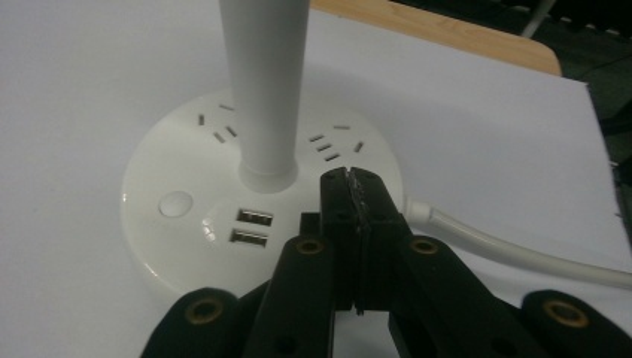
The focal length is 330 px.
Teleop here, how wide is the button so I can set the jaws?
approximately 0.5 in

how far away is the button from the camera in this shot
approximately 4.9 in

